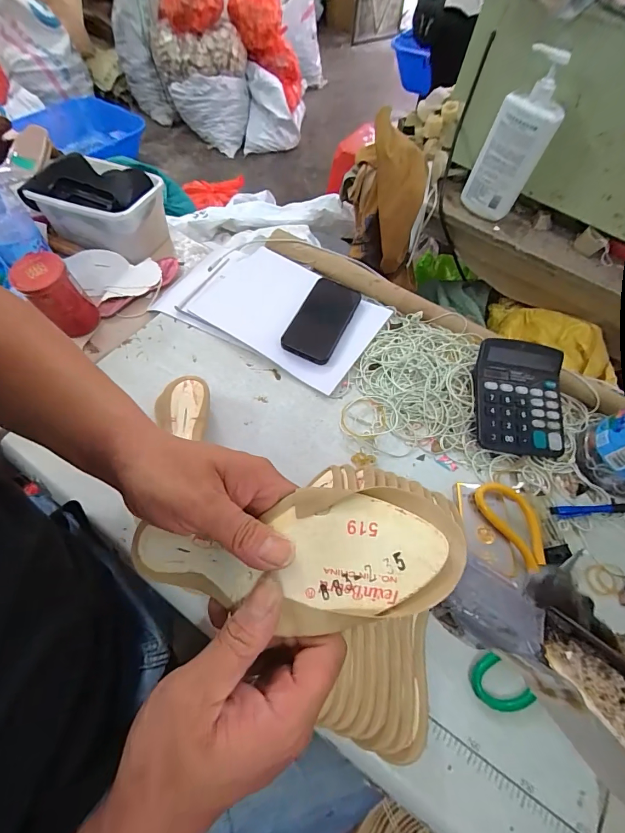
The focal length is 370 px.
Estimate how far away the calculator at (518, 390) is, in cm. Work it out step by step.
Opposite edges: (517, 340), (517, 456)
Physical span ≈ 15.0 cm
Apparent span = 456 - 340 = 116 px
Distance = focal length · physical span / apparent span = 370 · 15.0 / 116 = 47.8 cm
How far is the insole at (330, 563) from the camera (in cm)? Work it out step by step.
Opposite edges: (141, 572), (445, 500)
Physical span ≈ 20.4 cm
Apparent span = √((445 - 141)² + (572 - 500)²) = 312 px
Distance = focal length · physical span / apparent span = 370 · 20.4 / 312 = 24.2 cm
